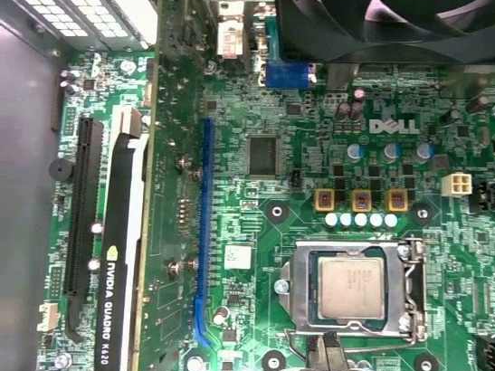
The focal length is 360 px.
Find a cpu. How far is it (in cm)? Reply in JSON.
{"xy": [355, 290], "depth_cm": 17.5}
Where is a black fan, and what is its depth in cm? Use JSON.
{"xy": [407, 8], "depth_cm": 10.9}
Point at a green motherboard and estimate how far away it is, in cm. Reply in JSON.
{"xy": [254, 206], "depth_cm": 18.6}
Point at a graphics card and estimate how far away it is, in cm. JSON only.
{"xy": [122, 271], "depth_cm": 11.3}
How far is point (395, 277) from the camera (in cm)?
17.8
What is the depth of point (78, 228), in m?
0.17
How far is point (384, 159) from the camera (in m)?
0.19
